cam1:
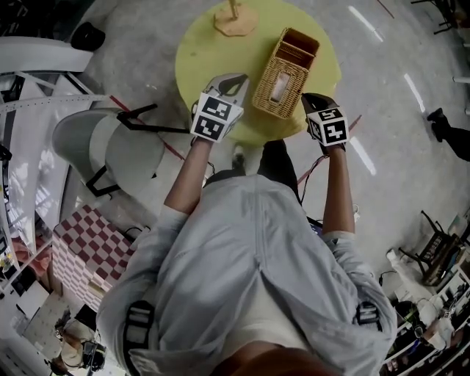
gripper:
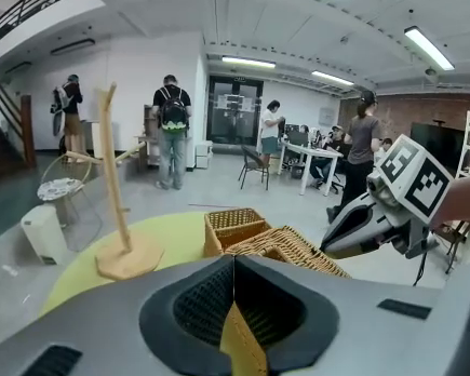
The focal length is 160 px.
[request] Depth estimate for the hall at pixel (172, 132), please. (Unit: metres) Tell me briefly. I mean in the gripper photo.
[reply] The depth is 2.05 metres.
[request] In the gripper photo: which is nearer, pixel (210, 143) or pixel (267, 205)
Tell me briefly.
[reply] That would be pixel (267, 205).
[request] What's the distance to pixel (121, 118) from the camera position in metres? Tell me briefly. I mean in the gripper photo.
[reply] Depth: 2.67 metres.
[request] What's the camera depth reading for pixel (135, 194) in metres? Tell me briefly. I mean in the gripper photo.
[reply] I'd say 2.08 metres.
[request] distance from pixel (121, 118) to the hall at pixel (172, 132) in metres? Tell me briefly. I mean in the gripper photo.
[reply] Around 1.66 metres.
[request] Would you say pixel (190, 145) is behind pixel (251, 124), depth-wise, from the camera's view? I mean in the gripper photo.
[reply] No
